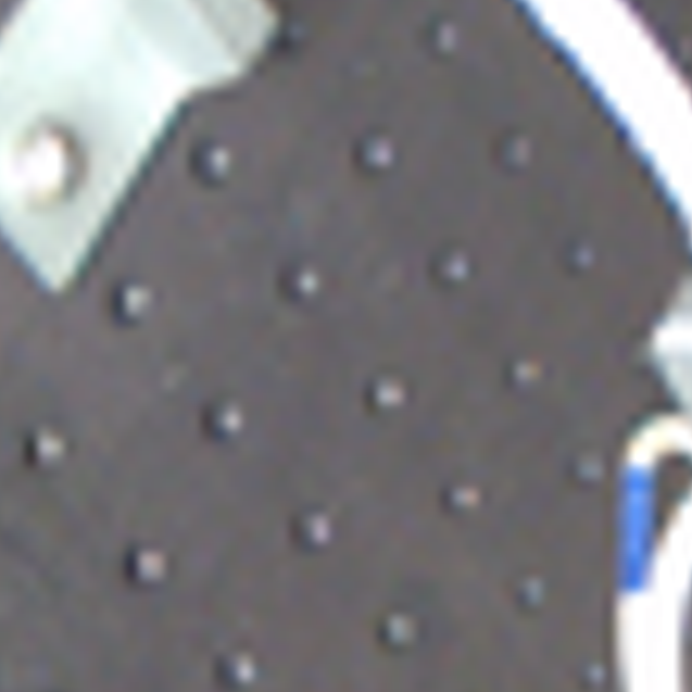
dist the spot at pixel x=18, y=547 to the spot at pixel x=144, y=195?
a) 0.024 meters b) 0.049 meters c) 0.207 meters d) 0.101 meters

b) 0.049 meters

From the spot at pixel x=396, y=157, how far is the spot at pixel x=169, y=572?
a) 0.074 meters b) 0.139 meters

a) 0.074 meters

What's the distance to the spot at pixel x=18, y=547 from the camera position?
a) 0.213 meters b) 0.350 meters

a) 0.213 meters

